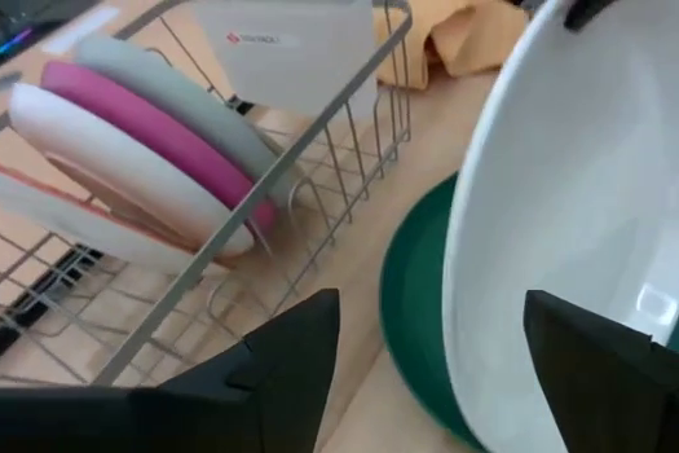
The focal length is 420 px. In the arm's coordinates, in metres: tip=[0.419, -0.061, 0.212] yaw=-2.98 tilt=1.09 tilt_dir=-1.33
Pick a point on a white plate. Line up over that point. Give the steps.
White plate: at (66, 131)
Where the gripper would land: (445, 378)
Gap right in the picture ~ -0.217 m
Gap up in the picture ~ 0.160 m
Picture right, in the arm's axes = (cos(yaw), sin(yaw)) = (cos(-2.98), sin(-2.98)) = (-0.987, -0.161)
Picture up, in the arm's axes = (-sin(yaw), cos(yaw)) = (0.161, -0.987)
Move = gap right * picture right + gap up * picture up = -0.217 * (-0.987, -0.161) + 0.160 * (0.161, -0.987) = (0.240, -0.123) m
Target = tip + move = (0.419, -0.061) + (0.240, -0.123) = (0.659, -0.184) m
Distance to move = sqrt(0.240**2 + (-0.123)**2) = 0.270 m
Lined up to begin with (within 0.02 m)? 0.270 >= 0.02, so no
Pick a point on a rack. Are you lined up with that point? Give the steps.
Rack: at (106, 324)
Where the gripper would land: (445, 378)
Gap right in the picture ~ -0.321 m
Gap up in the picture ~ 0.144 m
Picture right, in the arm's axes = (cos(yaw), sin(yaw)) = (cos(-2.98), sin(-2.98)) = (-0.987, -0.161)
Picture up, in the arm's axes = (-sin(yaw), cos(yaw)) = (0.161, -0.987)
Move = gap right * picture right + gap up * picture up = -0.321 * (-0.987, -0.161) + 0.144 * (0.161, -0.987) = (0.340, -0.090) m
Target = tip + move = (0.419, -0.061) + (0.340, -0.090) = (0.759, -0.151) m
Distance to move = sqrt(0.340**2 + (-0.090)**2) = 0.352 m
Lined up (within 0.02 m)? 0.352 >= 0.02, so no
